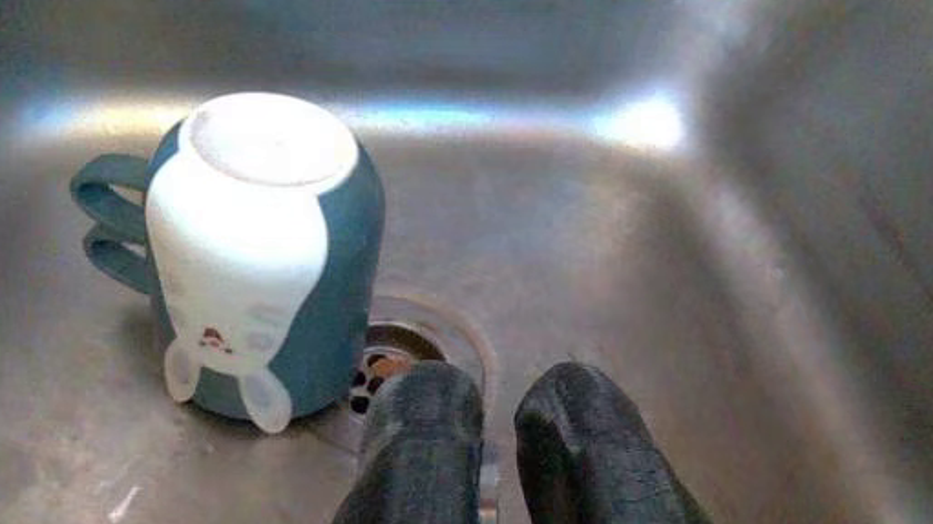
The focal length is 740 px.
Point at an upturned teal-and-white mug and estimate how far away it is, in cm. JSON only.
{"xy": [265, 254], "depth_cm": 21.7}
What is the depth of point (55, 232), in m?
0.303
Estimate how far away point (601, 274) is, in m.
0.349
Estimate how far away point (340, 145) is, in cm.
22.9
